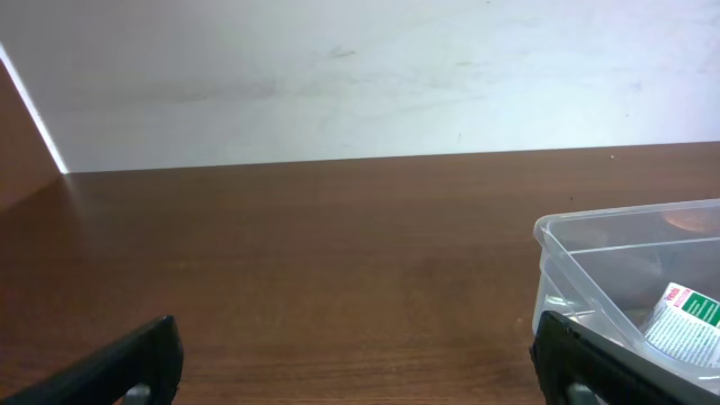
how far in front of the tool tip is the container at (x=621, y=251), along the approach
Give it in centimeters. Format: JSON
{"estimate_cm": 17.5}

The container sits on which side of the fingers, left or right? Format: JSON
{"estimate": "right"}

